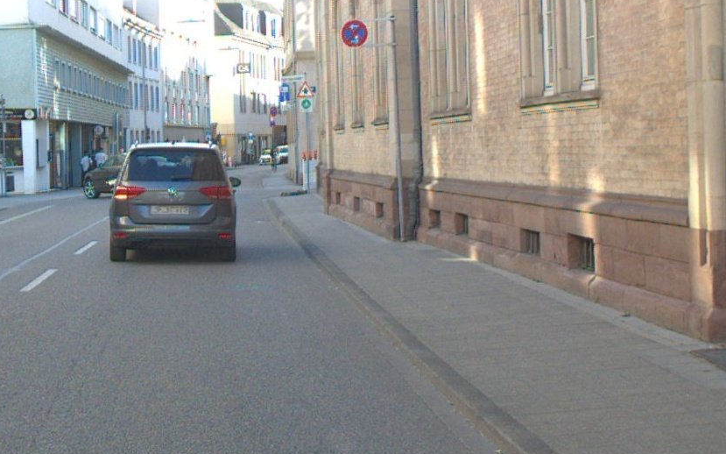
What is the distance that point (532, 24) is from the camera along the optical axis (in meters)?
15.4

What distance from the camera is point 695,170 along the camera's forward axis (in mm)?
10542

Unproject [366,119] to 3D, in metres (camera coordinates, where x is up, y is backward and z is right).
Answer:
(1.85, -25.75, 0.06)

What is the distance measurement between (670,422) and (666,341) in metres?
2.67

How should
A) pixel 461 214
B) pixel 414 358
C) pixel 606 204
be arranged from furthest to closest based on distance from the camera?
pixel 461 214, pixel 606 204, pixel 414 358

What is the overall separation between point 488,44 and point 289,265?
3925 mm

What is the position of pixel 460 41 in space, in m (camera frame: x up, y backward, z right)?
(2.39, -19.31, 1.30)

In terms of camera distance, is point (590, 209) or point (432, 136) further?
point (432, 136)

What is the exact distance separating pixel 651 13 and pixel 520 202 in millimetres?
4359

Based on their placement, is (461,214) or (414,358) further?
(461,214)

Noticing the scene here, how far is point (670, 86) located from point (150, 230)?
9.06 meters

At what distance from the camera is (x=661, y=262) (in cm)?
1133

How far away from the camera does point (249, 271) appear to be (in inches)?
701

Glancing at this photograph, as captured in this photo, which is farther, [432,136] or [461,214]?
[432,136]

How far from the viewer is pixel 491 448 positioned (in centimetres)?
742

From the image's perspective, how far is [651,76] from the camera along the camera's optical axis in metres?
11.6

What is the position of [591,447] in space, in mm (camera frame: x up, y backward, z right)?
(-1007, -7071, 1086)

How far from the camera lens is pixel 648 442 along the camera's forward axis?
7.10 meters

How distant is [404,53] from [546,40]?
6.42 m

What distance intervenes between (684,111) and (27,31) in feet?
153

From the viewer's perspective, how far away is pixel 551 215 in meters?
14.5

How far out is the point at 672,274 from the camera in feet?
36.5

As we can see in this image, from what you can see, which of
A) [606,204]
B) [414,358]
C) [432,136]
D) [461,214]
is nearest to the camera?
[414,358]
